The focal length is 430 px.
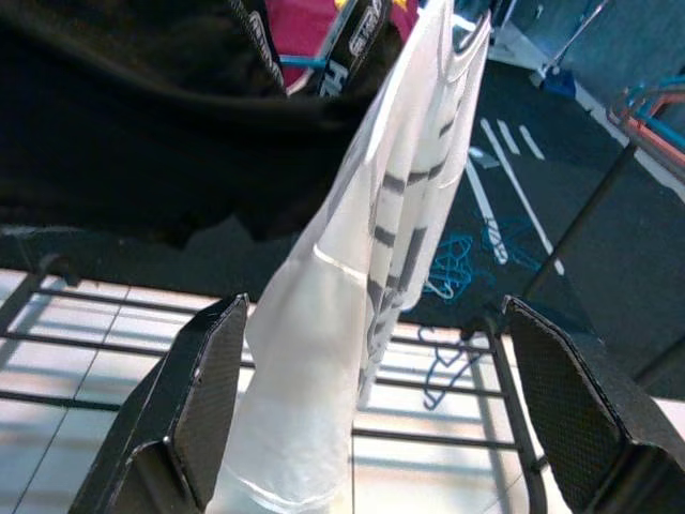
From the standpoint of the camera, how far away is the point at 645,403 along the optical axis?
72 millimetres

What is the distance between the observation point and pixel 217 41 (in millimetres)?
264

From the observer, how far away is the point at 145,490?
6.5 centimetres

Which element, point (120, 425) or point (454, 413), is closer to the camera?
point (120, 425)

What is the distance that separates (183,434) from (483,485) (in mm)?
985

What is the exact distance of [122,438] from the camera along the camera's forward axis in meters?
0.07

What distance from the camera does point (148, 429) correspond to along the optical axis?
0.07 metres

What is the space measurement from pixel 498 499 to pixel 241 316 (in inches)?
38.19

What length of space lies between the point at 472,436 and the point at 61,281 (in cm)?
100.3

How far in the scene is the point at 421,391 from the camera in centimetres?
99.6

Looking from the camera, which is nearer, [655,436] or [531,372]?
[655,436]

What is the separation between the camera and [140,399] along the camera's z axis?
73mm

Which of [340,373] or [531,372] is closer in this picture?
[531,372]

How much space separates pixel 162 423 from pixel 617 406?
0.242 ft

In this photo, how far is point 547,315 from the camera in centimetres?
9.5

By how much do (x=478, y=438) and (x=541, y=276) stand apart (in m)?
0.39

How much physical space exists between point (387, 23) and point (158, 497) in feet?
1.20

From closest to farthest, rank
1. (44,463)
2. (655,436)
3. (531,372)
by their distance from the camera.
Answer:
(655,436) → (531,372) → (44,463)

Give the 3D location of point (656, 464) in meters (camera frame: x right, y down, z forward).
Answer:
(0.047, 0.032, 0.065)

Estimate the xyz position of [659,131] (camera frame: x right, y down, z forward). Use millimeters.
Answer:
(358, -137, 487)

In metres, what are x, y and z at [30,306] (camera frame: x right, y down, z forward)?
(-0.683, 0.119, 0.946)

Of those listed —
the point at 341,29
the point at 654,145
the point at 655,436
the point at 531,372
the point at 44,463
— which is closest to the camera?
the point at 655,436

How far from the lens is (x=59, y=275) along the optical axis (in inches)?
38.84
